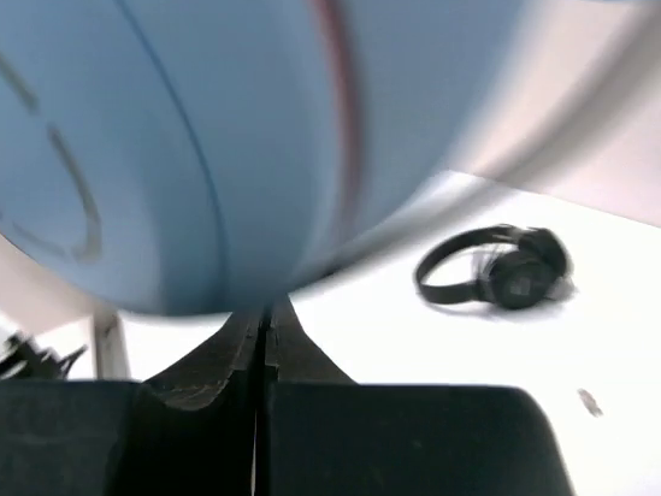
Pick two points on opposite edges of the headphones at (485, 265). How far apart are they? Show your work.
Real size ~ 18.0 cm
Edge pixels: (421, 260), (569, 272)
Apparent size = sqrt((569 - 421)**2 + (272 - 260)**2) = 148 px
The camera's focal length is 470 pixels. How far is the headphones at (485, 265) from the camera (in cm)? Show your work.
Distance = focal length * real size / apparent size = 470 * 18.0 / 148 = 57.2 cm
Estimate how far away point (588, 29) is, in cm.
60.2
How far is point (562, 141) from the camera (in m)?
0.698
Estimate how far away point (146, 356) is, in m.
0.647
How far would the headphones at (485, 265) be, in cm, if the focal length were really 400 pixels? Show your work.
Distance = focal length * real size / apparent size = 400 * 18.0 / 148 = 48.6 cm
